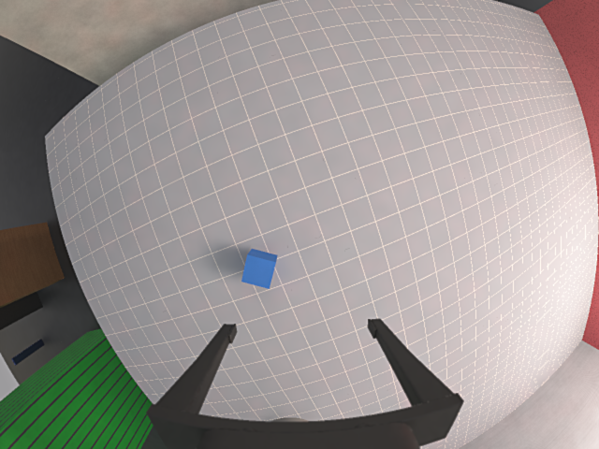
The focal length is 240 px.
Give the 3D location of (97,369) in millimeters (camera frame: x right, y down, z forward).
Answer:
(-986, 711, 748)

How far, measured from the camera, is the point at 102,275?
0.831ft

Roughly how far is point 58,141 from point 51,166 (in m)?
0.041

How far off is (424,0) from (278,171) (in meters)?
0.356

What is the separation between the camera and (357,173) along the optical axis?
251 mm

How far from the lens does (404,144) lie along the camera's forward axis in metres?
0.249

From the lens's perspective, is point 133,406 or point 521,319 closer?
point 521,319

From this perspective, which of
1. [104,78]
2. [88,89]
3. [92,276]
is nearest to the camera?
[92,276]

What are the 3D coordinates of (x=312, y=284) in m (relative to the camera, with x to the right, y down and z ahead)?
(0.014, 0.067, 0.264)

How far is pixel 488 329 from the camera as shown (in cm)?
28.7

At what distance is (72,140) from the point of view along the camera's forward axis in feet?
0.750

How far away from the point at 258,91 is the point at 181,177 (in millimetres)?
127

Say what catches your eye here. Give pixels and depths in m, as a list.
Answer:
- cube (259, 268): 0.230 m

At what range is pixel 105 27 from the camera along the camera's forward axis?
0.818 ft

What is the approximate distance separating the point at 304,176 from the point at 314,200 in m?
0.027

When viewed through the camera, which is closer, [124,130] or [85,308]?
[124,130]

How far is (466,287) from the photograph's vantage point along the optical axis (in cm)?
27.4

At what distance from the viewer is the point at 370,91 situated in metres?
0.241
